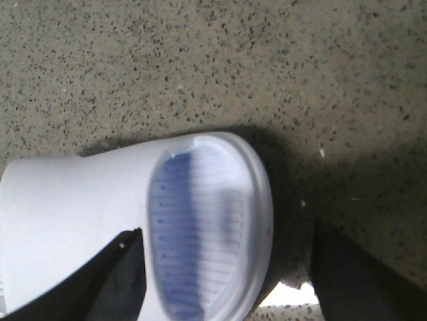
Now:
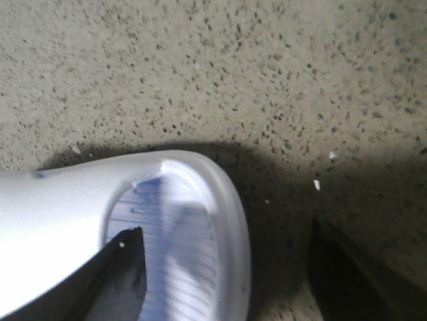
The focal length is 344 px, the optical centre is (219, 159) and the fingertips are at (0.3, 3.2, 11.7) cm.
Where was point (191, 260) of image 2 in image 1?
[220, 220]
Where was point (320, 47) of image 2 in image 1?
[319, 41]
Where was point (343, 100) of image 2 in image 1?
[340, 82]
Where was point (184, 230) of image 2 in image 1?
[216, 195]
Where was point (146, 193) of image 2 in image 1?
[176, 170]
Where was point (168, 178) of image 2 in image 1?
[200, 150]
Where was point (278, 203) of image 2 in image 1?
[289, 171]
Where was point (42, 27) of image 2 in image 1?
[71, 39]
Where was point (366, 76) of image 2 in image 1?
[357, 62]
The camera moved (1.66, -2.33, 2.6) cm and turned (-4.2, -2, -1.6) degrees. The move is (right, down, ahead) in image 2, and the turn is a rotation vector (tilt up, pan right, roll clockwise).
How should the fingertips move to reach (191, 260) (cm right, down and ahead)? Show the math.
Match in image 1: (220, 220)
Lens distortion: small
With the camera's turn undone = (220, 220) rotated by (4.2, 2, 1.6) degrees = (231, 194)
Shift in y = 194 − 260 = -66 px
Pixels from centre = 194 − 159 = 35 px
Depth = (focal length × move down − pixels from centre × move ahead) / shift = (344 × (-2.33) − 35 × 2.6) / (-66) = (-801.52 − 91) / (-66) = -892.52 / (-66) = 13.5 cm
Right of the camera = (x − centre x) × depth / focal length = (191 − 219) × 13.5 / 344 = -1.1 cm
Down from the camera = (y − centre y) × depth / focal length = (260 − 159) × 13.5 / 344 = 4.0 cm
Offset = (right, down, depth) − fingertips = (-1.1, 4.0, 13.5) − (0.3, 3.2, 11.7) = (-1.4, 0.8, 1.8) cm
Between the fingers? maybe
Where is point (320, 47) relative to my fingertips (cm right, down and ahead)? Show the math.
Match in image 1: (319, 41)
Lens distortion: small
With the camera's turn undone = (319, 41) rotated by (4.2, 2, 1.6) degrees = (339, 14)
Shift in y = 14 − 47 = -33 px
Pixels from centre = 14 − 159 = -145 px
Depth = (focal length × move down − pixels from centre × move ahead) / shift = (344 × (-2.33) − (-145) × 2.6) / (-33) = (-801.52 − (-377)) / (-33) = -424.52 / (-33) = 12.9 cm
Right of the camera = (x − centre x) × depth / focal length = (320 − 219) × 12.9 / 344 = 3.8 cm
Down from the camera = (y − centre y) × depth / focal length = (47 − 159) × 12.9 / 344 = -4.2 cm
Offset = (right, down, depth) − fingertips = (3.8, -4.2, 12.9) − (0.3, 3.2, 11.7) = (3.5, -7.4, 1.2) cm
Between the fingers? no
